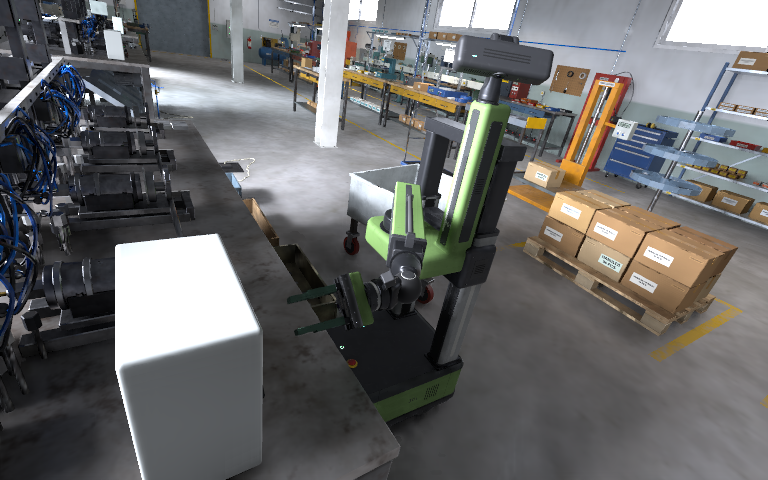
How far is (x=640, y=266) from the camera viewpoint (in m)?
2.683

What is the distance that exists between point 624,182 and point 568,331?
214.92 inches

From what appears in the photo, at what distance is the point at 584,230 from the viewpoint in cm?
301.9

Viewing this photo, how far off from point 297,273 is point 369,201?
694 millimetres

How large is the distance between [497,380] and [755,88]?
6.408 m

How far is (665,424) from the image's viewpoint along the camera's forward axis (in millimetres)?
1861

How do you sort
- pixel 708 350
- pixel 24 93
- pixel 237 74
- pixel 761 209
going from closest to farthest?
pixel 24 93, pixel 708 350, pixel 761 209, pixel 237 74

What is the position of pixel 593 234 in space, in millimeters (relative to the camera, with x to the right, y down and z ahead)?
(1666, -44, 2947)

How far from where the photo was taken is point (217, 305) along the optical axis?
1.577ft

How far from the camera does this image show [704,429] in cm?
187.2

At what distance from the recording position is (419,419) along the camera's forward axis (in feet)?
5.471

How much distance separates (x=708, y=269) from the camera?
8.039 feet

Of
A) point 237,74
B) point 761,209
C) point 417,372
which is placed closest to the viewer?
point 417,372

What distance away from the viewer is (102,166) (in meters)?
1.480

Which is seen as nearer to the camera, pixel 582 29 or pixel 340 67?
pixel 340 67

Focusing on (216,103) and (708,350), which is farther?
(216,103)

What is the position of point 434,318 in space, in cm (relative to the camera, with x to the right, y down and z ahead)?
(31.7, 49.4, 233.0)

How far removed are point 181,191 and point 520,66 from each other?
3.865 feet

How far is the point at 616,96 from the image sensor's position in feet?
14.596

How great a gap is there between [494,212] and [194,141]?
1679 mm

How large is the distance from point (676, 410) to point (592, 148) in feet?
11.907

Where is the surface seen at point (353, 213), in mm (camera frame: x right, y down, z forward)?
(-220, -192, 2678)

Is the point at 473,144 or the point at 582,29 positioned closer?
the point at 473,144
